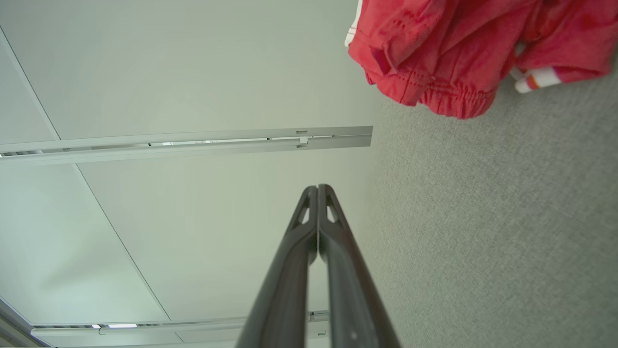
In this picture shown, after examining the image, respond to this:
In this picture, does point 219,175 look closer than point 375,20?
No

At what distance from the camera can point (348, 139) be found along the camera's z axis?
2.615ft

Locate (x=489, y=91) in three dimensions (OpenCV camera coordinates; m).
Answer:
(0.096, -0.044, 0.124)

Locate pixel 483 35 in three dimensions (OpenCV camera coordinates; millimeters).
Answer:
(82, -65, 109)

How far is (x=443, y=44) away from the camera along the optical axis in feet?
0.37

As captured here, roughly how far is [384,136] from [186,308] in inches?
57.38

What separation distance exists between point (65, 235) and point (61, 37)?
2.411ft

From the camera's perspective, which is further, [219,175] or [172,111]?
[219,175]

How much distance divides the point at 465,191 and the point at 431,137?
61 millimetres

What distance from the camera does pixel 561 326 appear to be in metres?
0.12

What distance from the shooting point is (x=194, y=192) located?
89.1 centimetres

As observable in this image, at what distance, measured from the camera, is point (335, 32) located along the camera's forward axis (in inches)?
24.68

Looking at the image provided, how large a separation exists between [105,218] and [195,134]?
1.872 ft

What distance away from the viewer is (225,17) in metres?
0.60

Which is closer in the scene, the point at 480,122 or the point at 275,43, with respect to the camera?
the point at 480,122

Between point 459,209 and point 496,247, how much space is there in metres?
0.04

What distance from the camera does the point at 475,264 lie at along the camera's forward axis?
0.17 metres

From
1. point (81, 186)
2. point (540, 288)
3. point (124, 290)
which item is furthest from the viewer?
point (124, 290)

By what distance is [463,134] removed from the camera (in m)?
0.18

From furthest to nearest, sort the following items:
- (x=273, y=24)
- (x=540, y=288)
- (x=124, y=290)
1. (x=124, y=290)
2. (x=273, y=24)
3. (x=540, y=288)

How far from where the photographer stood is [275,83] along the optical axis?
0.69 m

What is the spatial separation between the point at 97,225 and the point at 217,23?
933mm

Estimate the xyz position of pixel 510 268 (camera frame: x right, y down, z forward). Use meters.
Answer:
(0.124, 0.058, 0.143)
